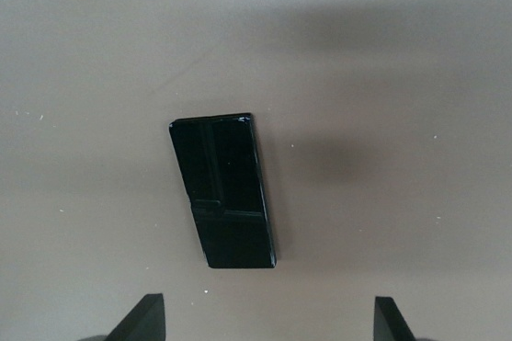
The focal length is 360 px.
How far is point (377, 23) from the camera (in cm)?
25.3
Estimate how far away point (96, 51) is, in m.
0.280
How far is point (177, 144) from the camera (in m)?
0.304
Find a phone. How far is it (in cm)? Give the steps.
Pixel: (222, 190)
Edge pixels: (189, 199), (263, 187)
Size in the image = √((263 - 189)² + (199 - 187)²) = 75 px
Physical size ≈ 7.1 cm
Distance from the camera = focal length × physical size / size in the image = 360 × 7.1 / 75 = 34.1 cm
